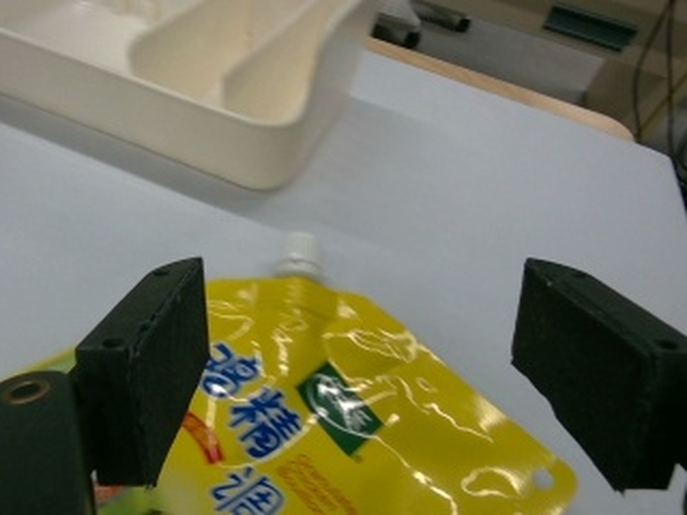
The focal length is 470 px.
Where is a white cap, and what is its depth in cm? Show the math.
Location: (301, 252)
Endpoints: (282, 256), (318, 256)
Size in the image = 318 - 282 = 36 px
True size ≈ 1.6 cm
Depth = focal length * true size / size in the image = 470 * 1.6 / 36 = 20.9 cm
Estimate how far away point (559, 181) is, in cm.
30.4
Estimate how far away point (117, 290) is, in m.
0.198
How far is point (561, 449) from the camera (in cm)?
18.5
